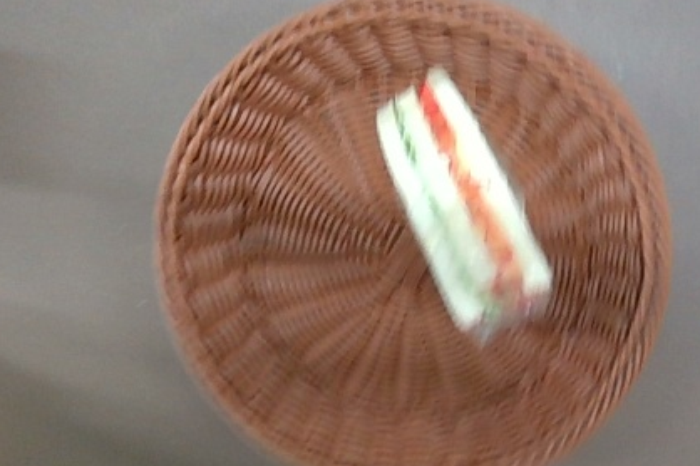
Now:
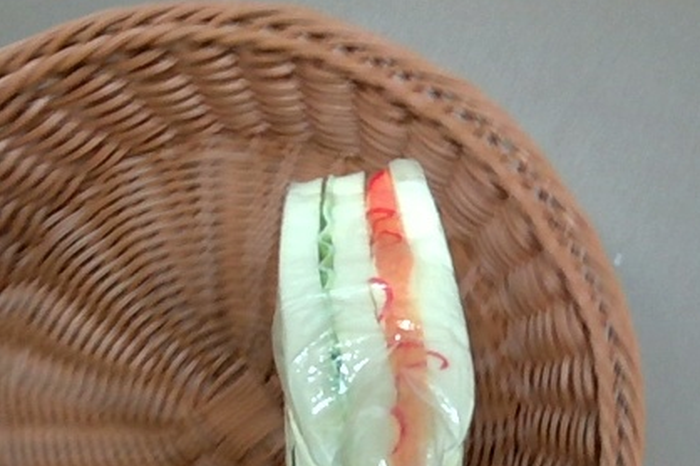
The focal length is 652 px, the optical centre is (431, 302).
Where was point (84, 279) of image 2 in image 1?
[288, 208]
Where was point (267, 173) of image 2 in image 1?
[372, 99]
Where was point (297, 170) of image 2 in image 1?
[389, 89]
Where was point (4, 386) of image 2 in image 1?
[265, 289]
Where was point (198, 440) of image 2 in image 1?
[388, 282]
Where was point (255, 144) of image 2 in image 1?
[358, 85]
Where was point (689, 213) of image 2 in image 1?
[661, 18]
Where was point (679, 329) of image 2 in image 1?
[678, 103]
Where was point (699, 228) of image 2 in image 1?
[671, 26]
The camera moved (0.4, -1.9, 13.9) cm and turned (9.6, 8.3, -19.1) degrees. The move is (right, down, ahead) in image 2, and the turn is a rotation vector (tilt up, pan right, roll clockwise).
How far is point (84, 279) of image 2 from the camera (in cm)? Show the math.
Match in image 1: (288, 208)
Lens distortion: small
Without the rotation = (288, 208) rotated by (-9.6, -8.3, 19.1) degrees = (212, 256)
Shift in x = 212 - 84 = 128 px
Pixels from centre = 212 - 431 = -219 px
Depth = (focal length * move right - pixels from centre * move ahead) / shift = (652 * 0.4 - (-219) * 13.9) / 128 = (260.8 - (-3044.1)) / 128 = 3304.9 / 128 = 25.8 cm
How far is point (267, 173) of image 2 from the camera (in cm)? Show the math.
Match in image 1: (372, 99)
Lens distortion: small
Without the rotation = (372, 99) rotated by (-9.6, -8.3, 19.1) degrees = (332, 187)
Shift in x = 332 - 267 = 65 px
Pixels from centre = 332 - 431 = -99 px
Depth = (focal length * move right - pixels from centre * move ahead) / shift = (652 * 0.4 - (-99) * 13.9) / 65 = (260.8 - (-1376.1)) / 65 = 1636.9 / 65 = 25.2 cm
